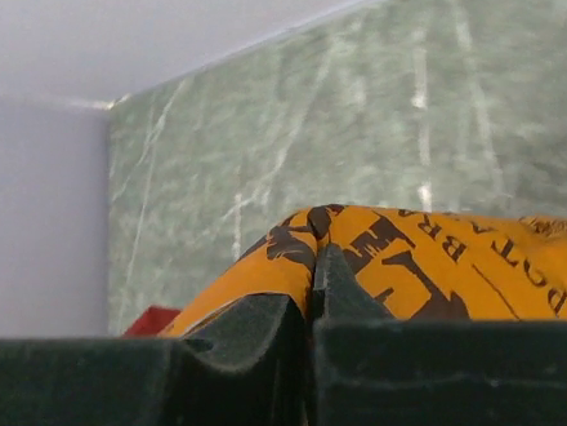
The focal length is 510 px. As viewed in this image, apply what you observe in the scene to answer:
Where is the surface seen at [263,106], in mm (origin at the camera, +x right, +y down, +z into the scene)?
(-19, -108, 514)

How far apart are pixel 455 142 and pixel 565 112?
3.10 inches

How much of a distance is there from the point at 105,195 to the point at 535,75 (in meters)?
0.623

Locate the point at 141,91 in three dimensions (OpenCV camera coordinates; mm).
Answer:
(-186, -161, 684)

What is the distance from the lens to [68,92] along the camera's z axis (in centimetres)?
69.7

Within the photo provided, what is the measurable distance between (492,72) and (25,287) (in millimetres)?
625

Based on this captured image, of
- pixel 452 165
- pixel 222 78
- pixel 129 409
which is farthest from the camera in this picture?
pixel 222 78

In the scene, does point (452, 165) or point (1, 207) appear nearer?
point (452, 165)

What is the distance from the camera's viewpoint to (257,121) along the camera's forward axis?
52.0cm

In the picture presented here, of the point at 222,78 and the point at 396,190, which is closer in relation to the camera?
the point at 396,190

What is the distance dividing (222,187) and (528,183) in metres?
0.327

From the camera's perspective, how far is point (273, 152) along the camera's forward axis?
0.501 m

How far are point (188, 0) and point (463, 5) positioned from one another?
22.7 cm

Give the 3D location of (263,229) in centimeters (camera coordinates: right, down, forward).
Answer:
(-1.9, 1.5, 50.8)

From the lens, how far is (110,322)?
0.721 m

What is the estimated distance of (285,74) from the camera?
0.492m

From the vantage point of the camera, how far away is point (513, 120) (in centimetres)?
33.1

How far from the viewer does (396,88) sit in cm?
40.1

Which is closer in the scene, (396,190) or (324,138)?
(396,190)

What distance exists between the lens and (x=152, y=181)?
2.156ft

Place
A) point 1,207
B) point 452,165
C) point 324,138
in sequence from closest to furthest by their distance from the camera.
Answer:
1. point 452,165
2. point 324,138
3. point 1,207

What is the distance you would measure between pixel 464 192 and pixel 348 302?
28.9cm

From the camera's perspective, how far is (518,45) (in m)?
0.329
